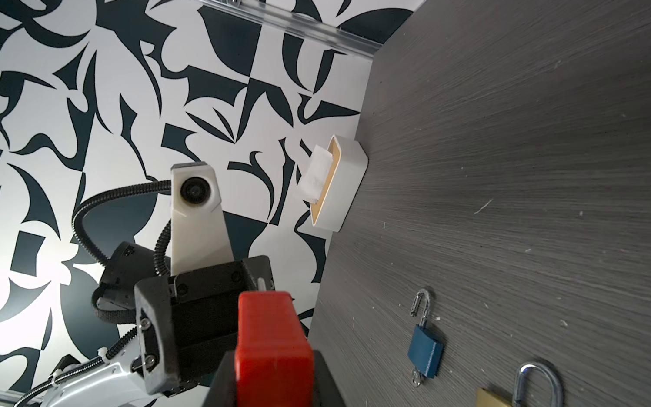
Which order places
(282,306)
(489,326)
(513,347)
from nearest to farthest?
(282,306)
(513,347)
(489,326)

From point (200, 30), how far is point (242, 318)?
0.80 m

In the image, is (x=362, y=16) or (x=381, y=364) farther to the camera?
(x=362, y=16)

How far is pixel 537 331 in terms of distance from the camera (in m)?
0.24

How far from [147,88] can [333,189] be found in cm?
51.2

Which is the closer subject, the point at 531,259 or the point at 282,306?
the point at 282,306

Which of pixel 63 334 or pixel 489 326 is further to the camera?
pixel 63 334

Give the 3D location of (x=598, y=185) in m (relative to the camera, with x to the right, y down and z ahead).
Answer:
(0.178, -0.012, 0.233)

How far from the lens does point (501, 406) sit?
9.56 inches

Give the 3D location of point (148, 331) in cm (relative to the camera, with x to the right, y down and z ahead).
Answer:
(-10.3, 7.0, 15.5)

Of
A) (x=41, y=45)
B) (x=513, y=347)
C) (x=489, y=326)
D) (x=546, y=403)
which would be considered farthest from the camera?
(x=41, y=45)

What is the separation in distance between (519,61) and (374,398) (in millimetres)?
398

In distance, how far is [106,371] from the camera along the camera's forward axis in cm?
30.7

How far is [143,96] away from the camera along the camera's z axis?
2.136 ft

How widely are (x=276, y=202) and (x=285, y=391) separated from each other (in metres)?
0.70

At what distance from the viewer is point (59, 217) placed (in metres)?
0.60

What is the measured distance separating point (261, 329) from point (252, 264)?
0.12m

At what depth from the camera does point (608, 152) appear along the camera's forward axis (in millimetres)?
233

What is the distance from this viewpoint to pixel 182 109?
2.229 ft

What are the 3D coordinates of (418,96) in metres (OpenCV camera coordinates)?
(0.139, -0.157, 0.488)

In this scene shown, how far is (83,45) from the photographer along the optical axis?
60.7 centimetres

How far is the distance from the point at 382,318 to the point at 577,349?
0.24 m

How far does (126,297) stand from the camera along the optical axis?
0.24 meters
